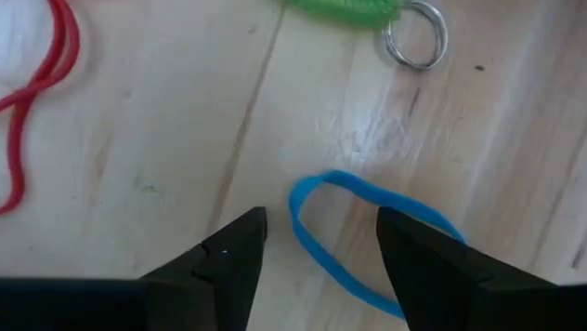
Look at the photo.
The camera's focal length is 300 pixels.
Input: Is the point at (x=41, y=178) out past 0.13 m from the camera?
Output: no
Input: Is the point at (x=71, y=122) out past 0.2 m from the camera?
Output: no
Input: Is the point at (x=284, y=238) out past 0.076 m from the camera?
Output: yes
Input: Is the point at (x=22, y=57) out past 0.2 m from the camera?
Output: no
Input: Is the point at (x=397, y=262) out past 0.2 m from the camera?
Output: no
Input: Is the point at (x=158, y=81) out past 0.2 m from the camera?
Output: no
